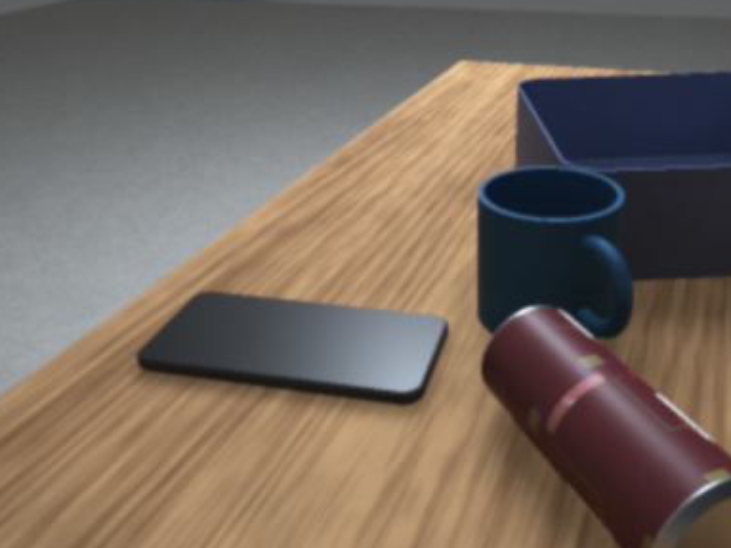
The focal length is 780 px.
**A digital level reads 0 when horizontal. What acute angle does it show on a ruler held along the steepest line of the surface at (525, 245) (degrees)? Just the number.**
90

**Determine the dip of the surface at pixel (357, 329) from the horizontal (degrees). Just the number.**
0

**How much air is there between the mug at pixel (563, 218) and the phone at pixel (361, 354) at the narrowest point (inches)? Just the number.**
0.8

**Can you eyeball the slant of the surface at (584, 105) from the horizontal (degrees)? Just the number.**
90

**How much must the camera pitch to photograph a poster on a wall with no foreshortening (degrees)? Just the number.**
28

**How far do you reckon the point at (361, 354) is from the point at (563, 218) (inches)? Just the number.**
6.0

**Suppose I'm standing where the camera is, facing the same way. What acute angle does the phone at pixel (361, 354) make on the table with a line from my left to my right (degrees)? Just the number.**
17

